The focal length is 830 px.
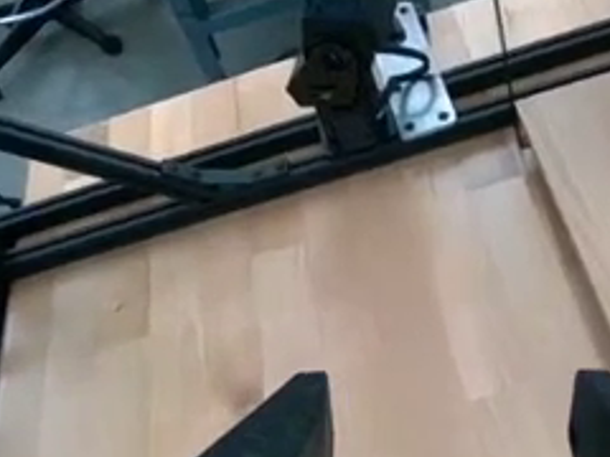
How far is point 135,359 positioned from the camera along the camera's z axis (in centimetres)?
67.5

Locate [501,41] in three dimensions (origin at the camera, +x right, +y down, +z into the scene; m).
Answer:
(0.186, -0.175, 0.772)

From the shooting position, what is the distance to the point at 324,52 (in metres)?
0.645

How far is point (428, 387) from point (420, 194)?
18.6cm

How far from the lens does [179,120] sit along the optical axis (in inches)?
33.68

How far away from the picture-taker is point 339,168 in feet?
2.396

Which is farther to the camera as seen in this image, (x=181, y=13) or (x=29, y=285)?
(x=181, y=13)

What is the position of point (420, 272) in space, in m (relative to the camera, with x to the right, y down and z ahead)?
(0.091, 0.035, 0.641)

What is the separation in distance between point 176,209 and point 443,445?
338 millimetres

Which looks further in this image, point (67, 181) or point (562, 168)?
point (67, 181)

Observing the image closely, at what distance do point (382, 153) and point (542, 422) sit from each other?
11.34 inches

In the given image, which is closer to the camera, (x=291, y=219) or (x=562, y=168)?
(x=562, y=168)

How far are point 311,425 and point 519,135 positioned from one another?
64.2 cm

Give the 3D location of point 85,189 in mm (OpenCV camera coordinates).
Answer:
(-206, -36, 794)

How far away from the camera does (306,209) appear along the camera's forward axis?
0.724m

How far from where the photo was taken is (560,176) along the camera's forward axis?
0.604 metres

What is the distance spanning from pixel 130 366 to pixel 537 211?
1.148 ft

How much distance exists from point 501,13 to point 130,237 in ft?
1.369

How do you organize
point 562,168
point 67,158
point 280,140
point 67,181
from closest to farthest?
point 562,168 → point 67,158 → point 280,140 → point 67,181

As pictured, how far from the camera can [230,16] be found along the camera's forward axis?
7.090 feet

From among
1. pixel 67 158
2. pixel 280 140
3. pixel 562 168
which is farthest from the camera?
pixel 280 140

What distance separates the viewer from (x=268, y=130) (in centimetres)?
77.0

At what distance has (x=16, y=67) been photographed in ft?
8.952
